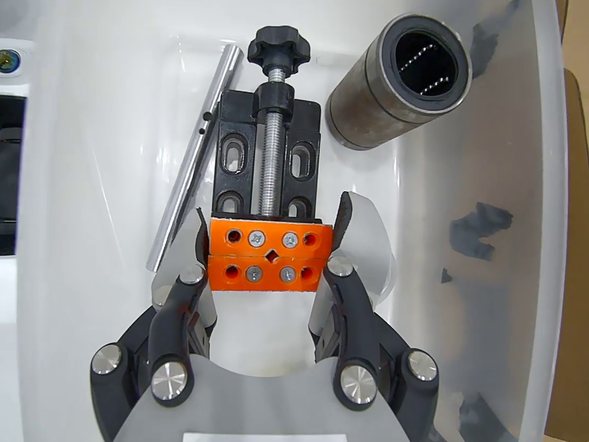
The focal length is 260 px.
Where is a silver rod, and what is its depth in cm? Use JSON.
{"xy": [195, 155], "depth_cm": 17.1}
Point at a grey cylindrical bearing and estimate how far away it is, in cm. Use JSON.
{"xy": [398, 84], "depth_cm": 11.6}
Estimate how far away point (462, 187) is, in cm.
14.2
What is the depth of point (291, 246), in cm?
11.1
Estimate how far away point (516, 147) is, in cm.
11.1
